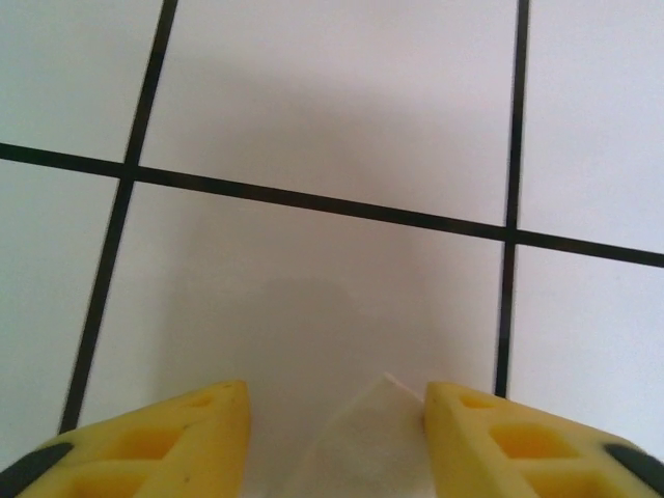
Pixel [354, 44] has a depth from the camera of 11 cm.
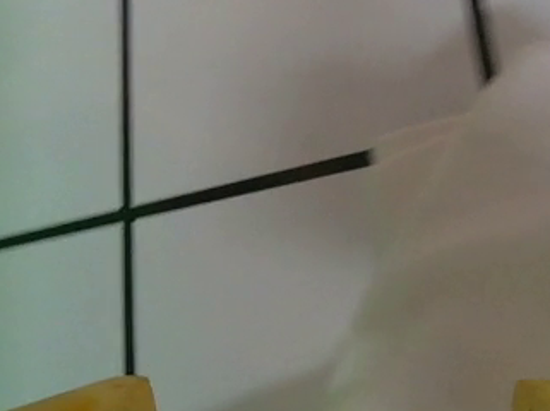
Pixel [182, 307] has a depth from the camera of 17 cm.
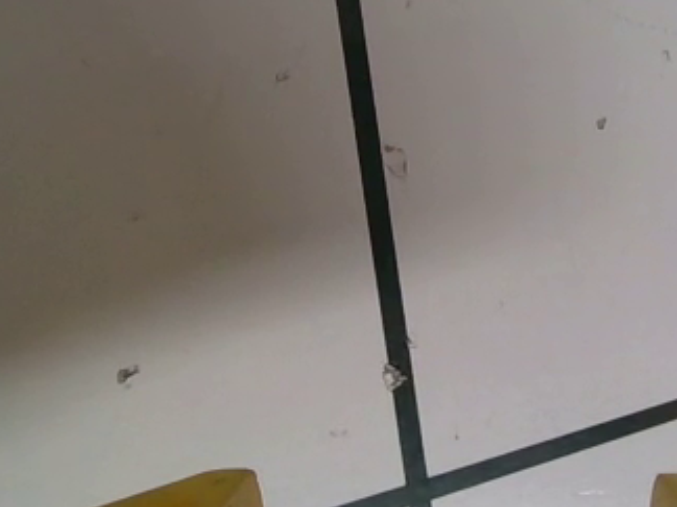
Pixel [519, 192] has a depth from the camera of 14 cm.
